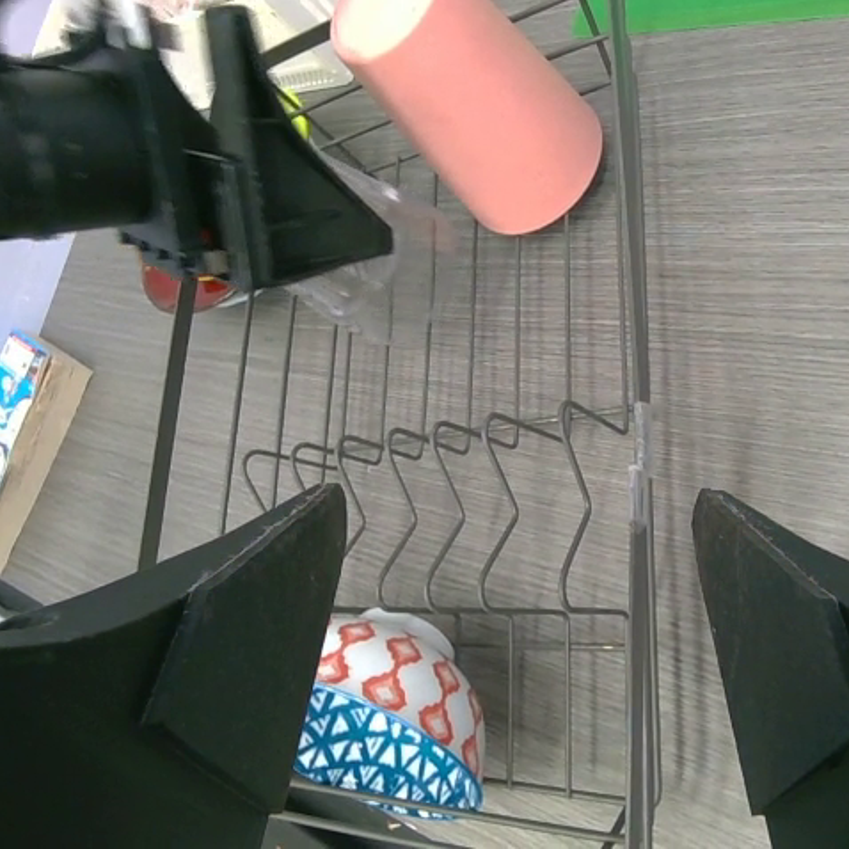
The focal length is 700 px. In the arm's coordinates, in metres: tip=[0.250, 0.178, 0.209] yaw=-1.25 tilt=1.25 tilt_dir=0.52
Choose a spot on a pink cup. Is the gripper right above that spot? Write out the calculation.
Pink cup: pixel (464, 84)
Going straight down, the gripper lands at: (735, 583)
Gap right in the image: about -0.066 m
Gap up in the image: about 0.200 m
Image right, in the arm's axes = (cos(yaw), sin(yaw)) = (cos(-1.25), sin(-1.25)) = (0.315, -0.949)
Image up, in the arm's axes = (-sin(yaw), cos(yaw)) = (0.949, 0.315)
Move = gap right * image right + gap up * image up = -0.066 * (0.315, -0.949) + 0.200 * (0.949, 0.315) = (0.169, 0.126) m
Goal = tip + move = (0.250, 0.178) + (0.169, 0.126) = (0.419, 0.304) m
Distance to move = sqrt(0.169^2 + 0.126^2) = 0.211 m
Lined up (within 0.02 m)? 0.211 >= 0.02, so no
